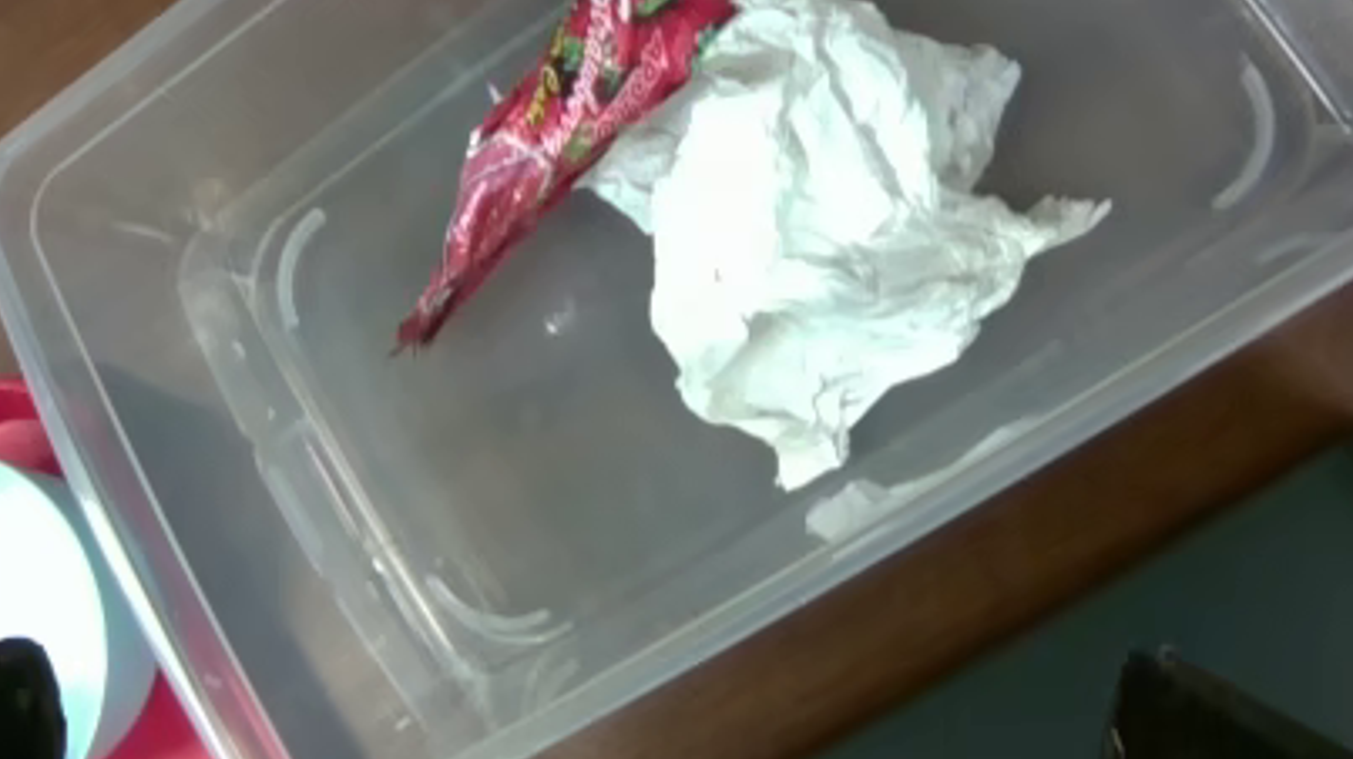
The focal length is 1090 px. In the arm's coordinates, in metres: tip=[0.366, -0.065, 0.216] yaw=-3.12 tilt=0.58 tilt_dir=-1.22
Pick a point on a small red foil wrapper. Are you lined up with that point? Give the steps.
Small red foil wrapper: at (616, 62)
Where the gripper would land: (746, 511)
Offset right in the picture ~ -0.032 m
Offset up in the picture ~ 0.123 m
Picture right, in the arm's axes = (cos(yaw), sin(yaw)) = (cos(-3.12), sin(-3.12)) = (-1.000, -0.022)
Picture up, in the arm's axes = (-sin(yaw), cos(yaw)) = (0.022, -1.000)
Move = offset right * picture right + offset up * picture up = -0.032 * (-1.000, -0.022) + 0.123 * (0.022, -1.000) = (0.035, -0.122) m
Goal = tip + move = (0.366, -0.065) + (0.035, -0.122) = (0.401, -0.187) m
Distance to move = sqrt(0.035**2 + (-0.122)**2) = 0.127 m
Lined up (within 0.02 m)? 0.127 >= 0.02, so no
